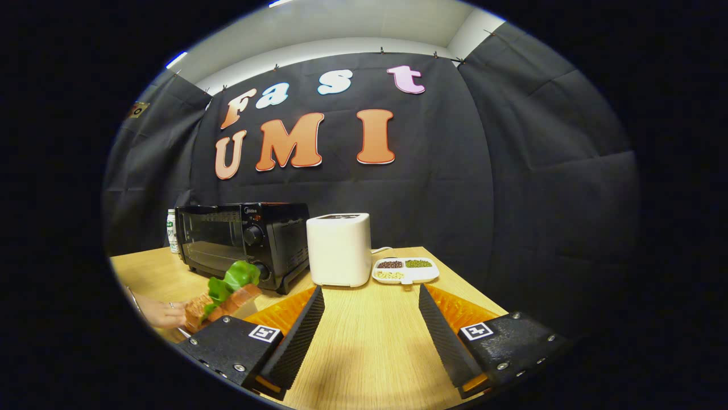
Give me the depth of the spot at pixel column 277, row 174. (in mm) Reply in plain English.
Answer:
In this image, the depth of the spot at pixel column 277, row 174 is roughly 747 mm.
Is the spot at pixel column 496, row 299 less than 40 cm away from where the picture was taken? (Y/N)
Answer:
N.
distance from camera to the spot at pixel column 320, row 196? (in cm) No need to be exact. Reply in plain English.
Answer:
The spot at pixel column 320, row 196 lies at roughly 75 cm from the camera.
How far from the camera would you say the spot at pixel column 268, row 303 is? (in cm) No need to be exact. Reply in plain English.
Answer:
Along the camera's viewing axis, the spot at pixel column 268, row 303 is 25 cm out.
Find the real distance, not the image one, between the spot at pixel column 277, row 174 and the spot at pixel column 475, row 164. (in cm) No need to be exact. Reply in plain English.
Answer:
The distance from the spot at pixel column 277, row 174 to the spot at pixel column 475, row 164 is 87 cm.
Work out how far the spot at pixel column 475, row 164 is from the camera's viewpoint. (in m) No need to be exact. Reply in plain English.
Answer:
The spot at pixel column 475, row 164 is at a depth of 0.68 m.
